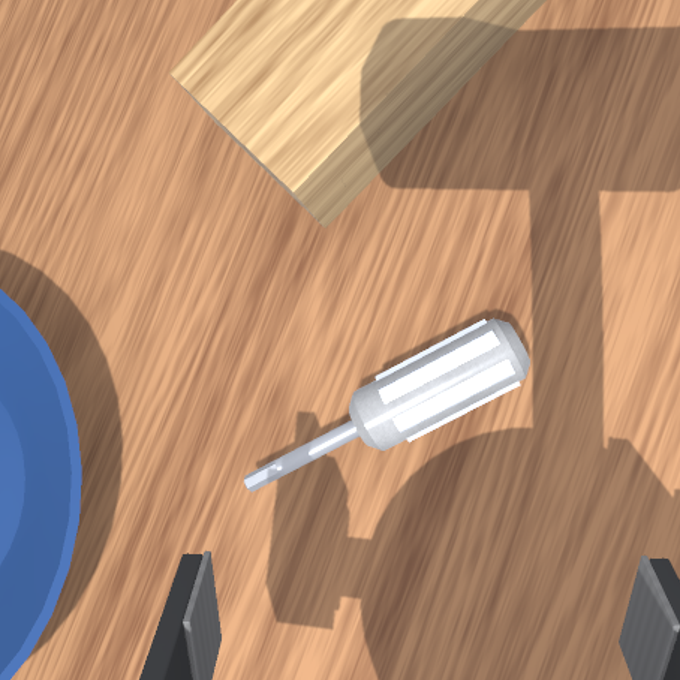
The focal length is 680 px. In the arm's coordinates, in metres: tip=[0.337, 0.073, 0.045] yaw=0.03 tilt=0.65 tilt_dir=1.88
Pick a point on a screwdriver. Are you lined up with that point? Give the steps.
Screwdriver: at (420, 394)
Spot straight below the gripper: (451, 547)
Offset right in the image ≈ -0.006 m
Offset up in the image ≈ 0.039 m
Image right, in the arm's axes = (cos(yaw), sin(yaw)) = (cos(0.03), sin(0.03)) = (1.000, 0.030)
Image up, in the arm's axes = (-sin(yaw), cos(yaw)) = (-0.030, 1.000)
Move = offset right × image right + offset up × image up = -0.006 × (1.000, 0.030) + 0.039 × (-0.030, 1.000) = (-0.007, 0.039) m
Goal = tip + move = (0.337, 0.073) + (-0.007, 0.039) = (0.330, 0.112) m
Distance to move = √((-0.007)² + 0.039²) = 0.040 m
Lined up (within 0.02 m)? 0.040 ≥ 0.02, so no
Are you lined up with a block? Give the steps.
Block: at (345, 74)
Spot straight below the gripper: (451, 547)
Offset right in the image ≈ -0.024 m
Offset up in the image ≈ 0.120 m
Image right, in the arm's axes = (cos(yaw), sin(yaw)) = (cos(0.03), sin(0.03)) = (1.000, 0.030)
Image up, in the arm's axes = (-sin(yaw), cos(yaw)) = (-0.030, 1.000)
Move = offset right × image right + offset up × image up = -0.024 × (1.000, 0.030) + 0.120 × (-0.030, 1.000) = (-0.028, 0.119) m
Goal = tip + move = (0.337, 0.073) + (-0.028, 0.119) = (0.309, 0.192) m
Distance to move = √((-0.028)² + 0.119²) = 0.122 m
Lined up (within 0.02 m)? 0.122 ≥ 0.02, so no
